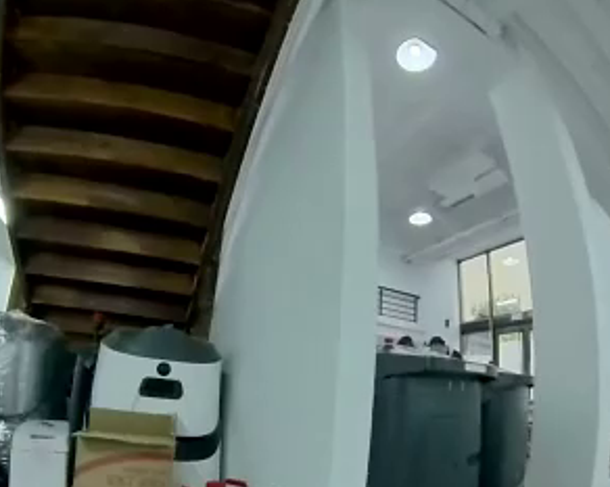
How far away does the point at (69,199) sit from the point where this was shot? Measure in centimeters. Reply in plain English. About 150 cm from the camera.
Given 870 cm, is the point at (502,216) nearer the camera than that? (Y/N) Y
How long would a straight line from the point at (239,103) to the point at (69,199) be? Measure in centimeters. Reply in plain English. About 102 cm apart.
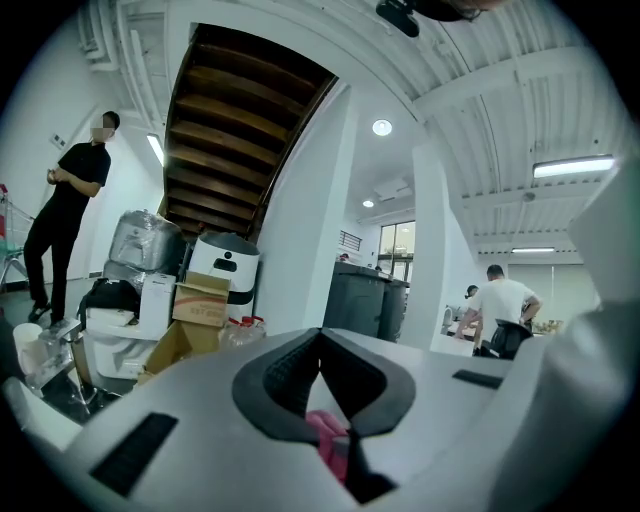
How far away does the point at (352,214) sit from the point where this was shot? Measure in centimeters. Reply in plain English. About 665 cm from the camera.
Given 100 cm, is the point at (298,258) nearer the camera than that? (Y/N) Y
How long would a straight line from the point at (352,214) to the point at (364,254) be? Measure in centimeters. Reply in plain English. About 190 cm apart.
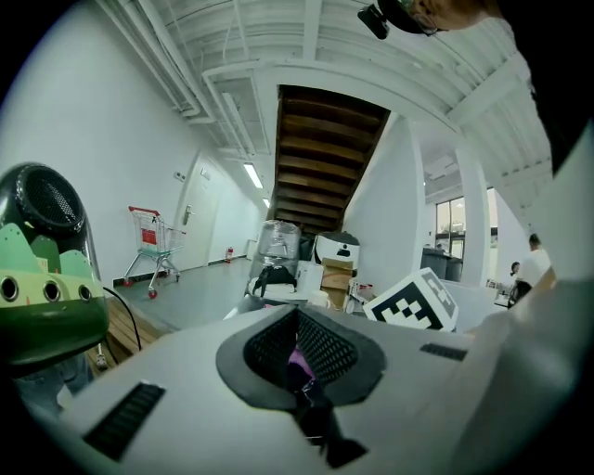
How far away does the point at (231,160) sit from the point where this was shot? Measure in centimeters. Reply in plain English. About 279 cm from the camera.
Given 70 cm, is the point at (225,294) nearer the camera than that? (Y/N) N
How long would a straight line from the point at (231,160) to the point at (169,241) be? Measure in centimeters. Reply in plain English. About 220 cm apart.
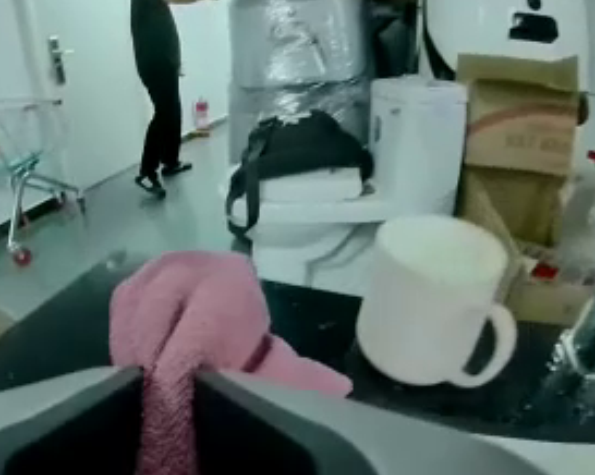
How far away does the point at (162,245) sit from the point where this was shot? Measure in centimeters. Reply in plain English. About 147 cm from the camera.
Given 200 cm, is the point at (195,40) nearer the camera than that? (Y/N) N
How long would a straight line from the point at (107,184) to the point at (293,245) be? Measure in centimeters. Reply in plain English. About 181 cm apart.
